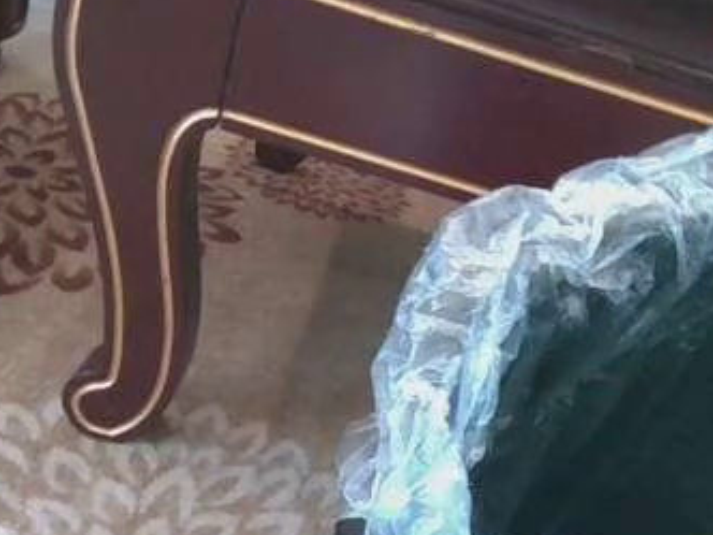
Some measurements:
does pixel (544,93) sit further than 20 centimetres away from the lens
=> Yep
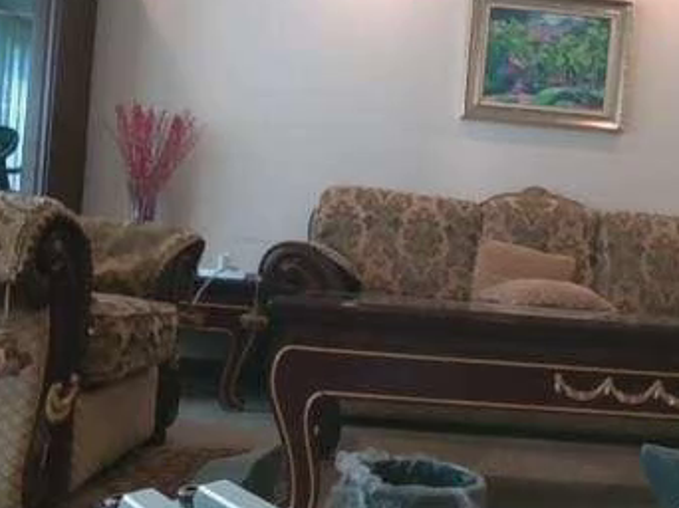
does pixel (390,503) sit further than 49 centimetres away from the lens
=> Yep
